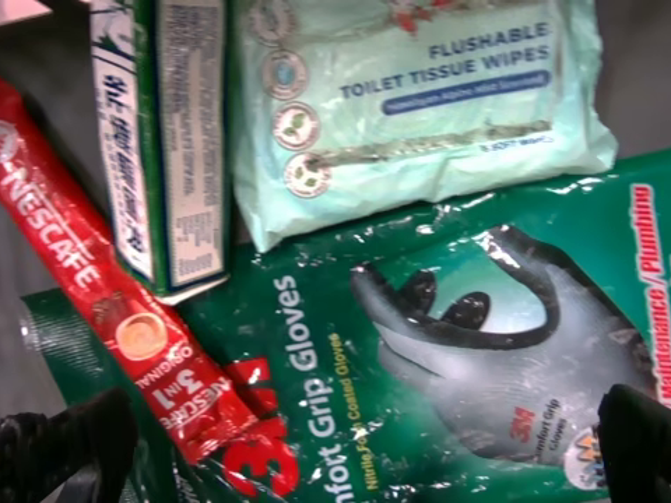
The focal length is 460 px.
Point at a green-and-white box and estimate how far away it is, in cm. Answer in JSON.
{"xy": [160, 140], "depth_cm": 11.9}
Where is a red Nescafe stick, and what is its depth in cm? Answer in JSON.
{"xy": [90, 266], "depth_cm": 16.4}
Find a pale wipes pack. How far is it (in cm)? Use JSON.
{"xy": [408, 97], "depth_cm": 14.1}
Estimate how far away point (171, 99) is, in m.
0.116
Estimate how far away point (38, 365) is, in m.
0.185
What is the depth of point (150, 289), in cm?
14.6
